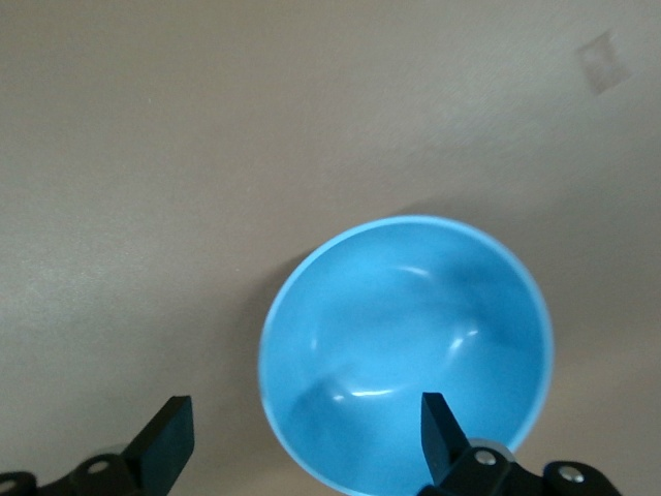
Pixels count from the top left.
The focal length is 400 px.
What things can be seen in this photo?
A bowl, two gripper fingers, a plain surface and a small faint patch
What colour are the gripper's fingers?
Black
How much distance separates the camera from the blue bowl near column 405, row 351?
22.7 cm
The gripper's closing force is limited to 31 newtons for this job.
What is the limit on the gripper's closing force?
31 newtons
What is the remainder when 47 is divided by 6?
The remainder is 5, because 6 times 7 is 42 and 47 minus 42 is 5.
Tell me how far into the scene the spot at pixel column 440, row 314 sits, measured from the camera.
22.3 cm
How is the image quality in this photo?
The picture is a little soft and grainy, with shiny reflections and soft shadows.
